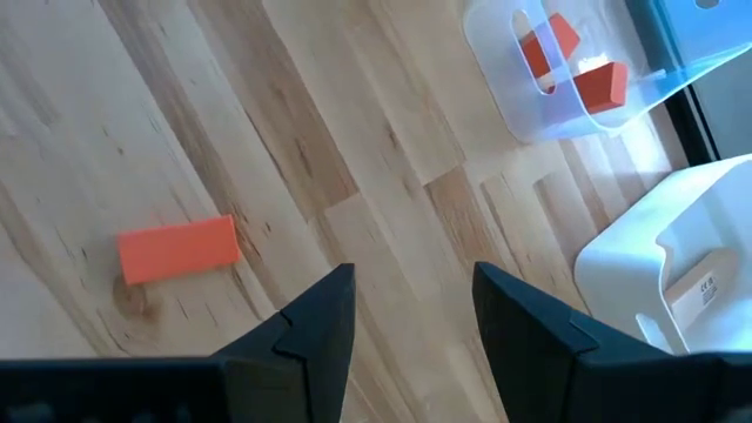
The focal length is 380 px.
To grasp the red bar @ (180, 249), what opening width is needed? Roughly is fine.
=> 3cm.
What depth would a depth sensor at the camera report for the red bar @ (180, 249)? Roughly is fine.
=> 22cm.
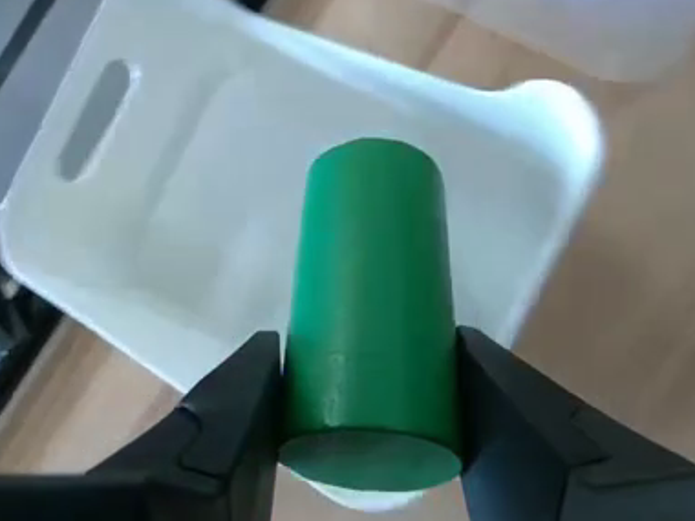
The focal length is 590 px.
To grasp the green block @ (366, 326), what opening width is needed? Roughly is fine.
=> 3cm.
What depth would a depth sensor at the camera report for the white bin @ (267, 200)? Roughly is fine.
=> 29cm.
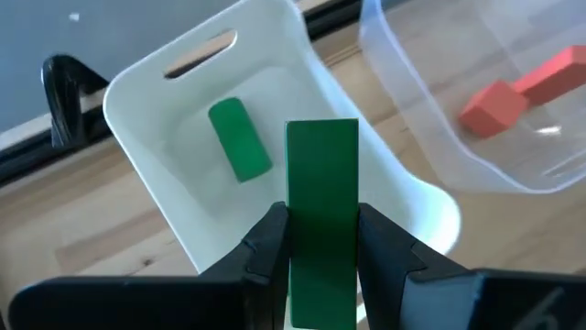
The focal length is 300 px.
To grasp the green cylinder @ (240, 137), what opening width is needed? Roughly is fine.
=> 3cm.
What depth would a depth sensor at the camera report for the upright green bar @ (320, 206)? Roughly is fine.
=> 9cm.
